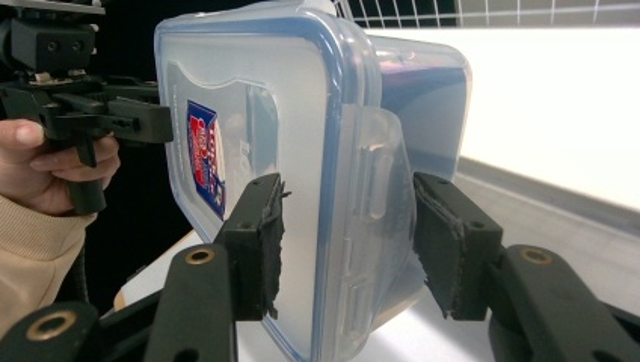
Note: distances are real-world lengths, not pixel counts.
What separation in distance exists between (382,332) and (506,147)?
0.283 meters

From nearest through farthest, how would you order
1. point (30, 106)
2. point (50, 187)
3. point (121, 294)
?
point (30, 106) < point (50, 187) < point (121, 294)

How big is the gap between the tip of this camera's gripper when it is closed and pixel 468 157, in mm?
381

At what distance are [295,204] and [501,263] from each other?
0.197ft

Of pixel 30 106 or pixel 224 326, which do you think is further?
pixel 30 106

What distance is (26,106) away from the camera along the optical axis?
0.681ft

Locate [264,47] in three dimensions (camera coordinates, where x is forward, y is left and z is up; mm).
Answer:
(105, 17, 43)

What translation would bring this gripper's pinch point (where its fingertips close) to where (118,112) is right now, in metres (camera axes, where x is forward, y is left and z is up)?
(0.101, 0.140, 0.051)

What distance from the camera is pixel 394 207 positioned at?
9.4cm

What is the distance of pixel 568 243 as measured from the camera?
0.314 metres

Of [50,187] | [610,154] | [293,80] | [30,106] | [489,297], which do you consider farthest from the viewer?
[610,154]

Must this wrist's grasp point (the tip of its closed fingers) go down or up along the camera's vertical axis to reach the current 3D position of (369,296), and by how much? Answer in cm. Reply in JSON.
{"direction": "down", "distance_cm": 2.9}

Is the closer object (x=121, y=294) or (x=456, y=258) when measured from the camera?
(x=456, y=258)

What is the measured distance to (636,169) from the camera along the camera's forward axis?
341 millimetres

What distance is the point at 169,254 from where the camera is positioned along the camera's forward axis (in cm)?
56.1

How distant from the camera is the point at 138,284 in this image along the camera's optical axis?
0.536 metres

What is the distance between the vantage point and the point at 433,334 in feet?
1.035

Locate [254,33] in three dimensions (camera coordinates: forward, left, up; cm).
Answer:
(11.0, 2.2, 4.9)

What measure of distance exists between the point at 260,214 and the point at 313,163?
0.96 inches

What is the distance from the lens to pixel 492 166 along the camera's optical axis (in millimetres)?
414

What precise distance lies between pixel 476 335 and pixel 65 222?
0.390 metres

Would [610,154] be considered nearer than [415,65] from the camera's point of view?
No

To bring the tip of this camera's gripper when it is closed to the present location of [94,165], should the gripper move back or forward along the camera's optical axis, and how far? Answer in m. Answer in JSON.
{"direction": "forward", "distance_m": 0.124}

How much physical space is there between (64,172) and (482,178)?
430 millimetres

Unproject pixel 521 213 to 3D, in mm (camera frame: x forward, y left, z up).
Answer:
(355, -220, -36)

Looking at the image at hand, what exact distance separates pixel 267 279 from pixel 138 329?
0.090ft

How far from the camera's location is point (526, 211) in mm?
353
